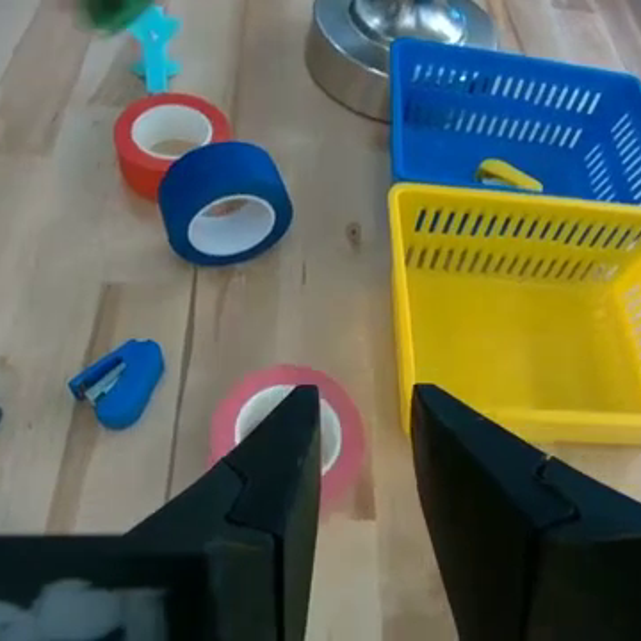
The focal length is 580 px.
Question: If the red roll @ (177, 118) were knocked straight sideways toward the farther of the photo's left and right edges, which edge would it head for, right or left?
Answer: Right

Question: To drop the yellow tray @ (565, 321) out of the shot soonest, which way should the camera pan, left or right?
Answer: Left

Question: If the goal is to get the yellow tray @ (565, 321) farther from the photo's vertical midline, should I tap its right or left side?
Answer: Left

